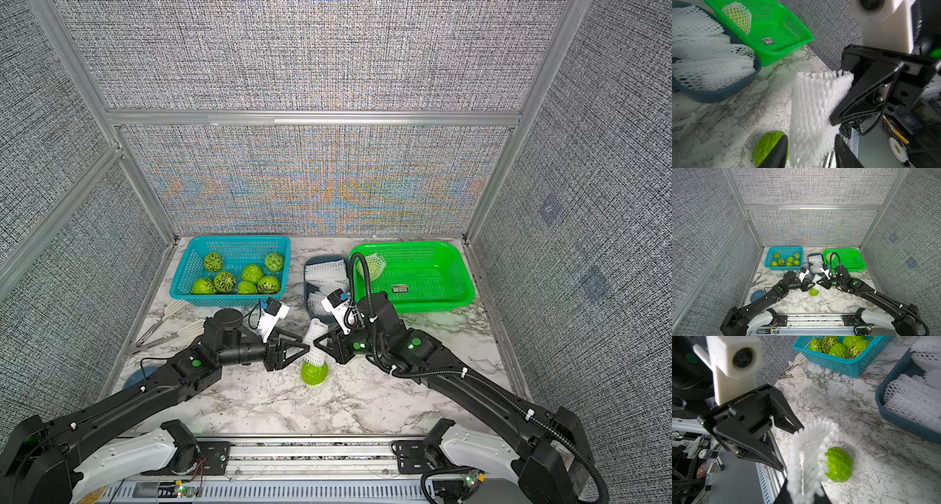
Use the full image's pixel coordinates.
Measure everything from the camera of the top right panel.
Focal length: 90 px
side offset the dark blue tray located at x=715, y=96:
Left by 18 cm
